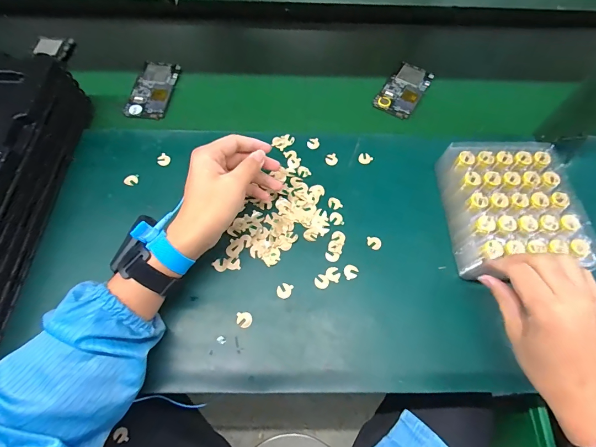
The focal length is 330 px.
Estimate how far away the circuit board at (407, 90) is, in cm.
56.2
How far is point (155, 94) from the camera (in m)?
0.541
